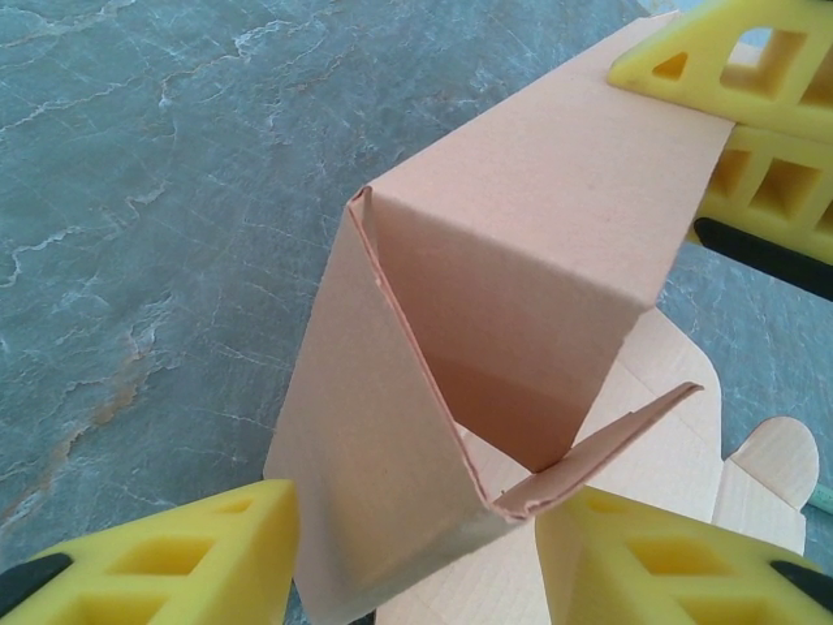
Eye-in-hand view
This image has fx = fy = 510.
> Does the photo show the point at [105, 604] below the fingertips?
Yes.
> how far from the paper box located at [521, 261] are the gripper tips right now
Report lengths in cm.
The fingertips are 5.3 cm from the paper box located at [521, 261].
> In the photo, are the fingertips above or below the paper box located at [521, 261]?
The fingertips appear below the paper box located at [521, 261] in the photo.
